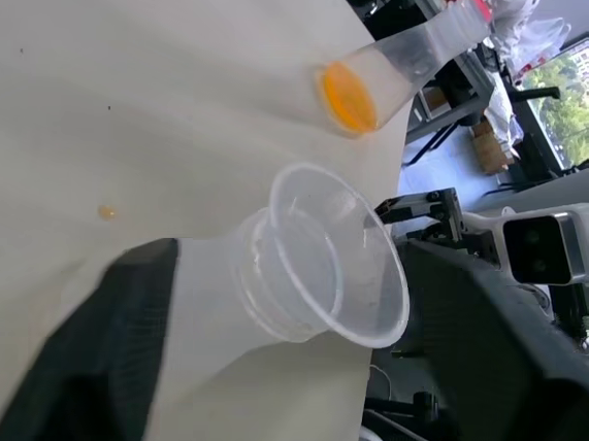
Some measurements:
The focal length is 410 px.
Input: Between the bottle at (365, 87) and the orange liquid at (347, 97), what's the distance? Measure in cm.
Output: Roughly 2.2 cm
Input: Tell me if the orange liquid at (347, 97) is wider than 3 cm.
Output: Yes
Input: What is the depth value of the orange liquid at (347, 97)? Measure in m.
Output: Roughly 0.428 m
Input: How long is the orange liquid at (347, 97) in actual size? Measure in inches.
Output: Roughly 3.3 in
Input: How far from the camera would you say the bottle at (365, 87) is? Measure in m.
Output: Roughly 0.424 m
